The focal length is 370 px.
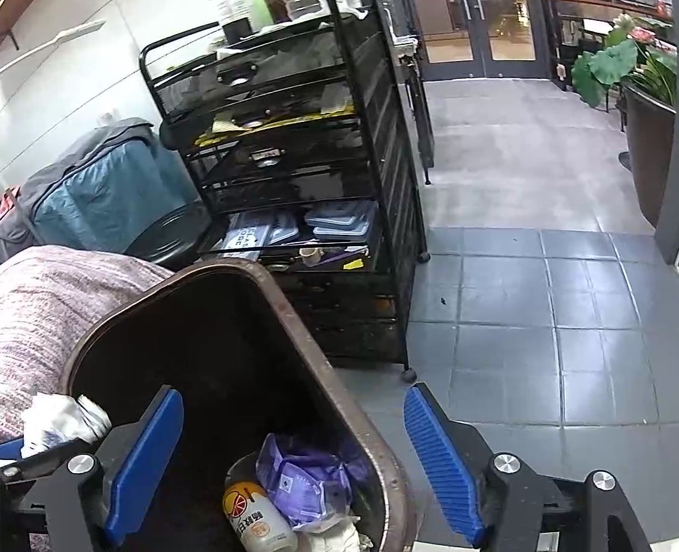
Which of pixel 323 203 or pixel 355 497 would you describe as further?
pixel 323 203

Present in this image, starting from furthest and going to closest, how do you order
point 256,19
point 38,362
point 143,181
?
point 143,181, point 256,19, point 38,362

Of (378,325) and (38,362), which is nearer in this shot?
(38,362)

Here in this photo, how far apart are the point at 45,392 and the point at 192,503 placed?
0.241 meters

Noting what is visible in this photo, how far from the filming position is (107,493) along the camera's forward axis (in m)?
0.061

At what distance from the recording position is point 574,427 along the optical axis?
70.5 centimetres

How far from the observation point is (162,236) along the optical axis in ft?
2.887

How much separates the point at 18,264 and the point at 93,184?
1.969 ft

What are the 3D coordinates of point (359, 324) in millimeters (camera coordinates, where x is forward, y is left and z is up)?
(822, -46, -107)

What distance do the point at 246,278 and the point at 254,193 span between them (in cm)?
39.5

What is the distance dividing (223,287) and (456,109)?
2.863 m

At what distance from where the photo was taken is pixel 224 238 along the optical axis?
2.351 feet

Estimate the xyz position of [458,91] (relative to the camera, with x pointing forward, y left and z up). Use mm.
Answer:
(3001, -1150, 1713)

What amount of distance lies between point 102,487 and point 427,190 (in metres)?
1.813

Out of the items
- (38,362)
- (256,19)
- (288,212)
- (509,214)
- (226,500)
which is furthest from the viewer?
(509,214)

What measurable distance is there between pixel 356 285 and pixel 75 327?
50.7cm

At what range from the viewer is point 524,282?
1.094 metres

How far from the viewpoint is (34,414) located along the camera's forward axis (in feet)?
0.420

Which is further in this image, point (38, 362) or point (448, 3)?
point (448, 3)

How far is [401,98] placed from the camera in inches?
33.30

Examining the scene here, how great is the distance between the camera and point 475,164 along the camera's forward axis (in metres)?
1.870

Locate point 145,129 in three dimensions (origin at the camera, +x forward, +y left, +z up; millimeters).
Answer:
(1025, 625, 499)

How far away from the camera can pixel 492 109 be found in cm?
252.7
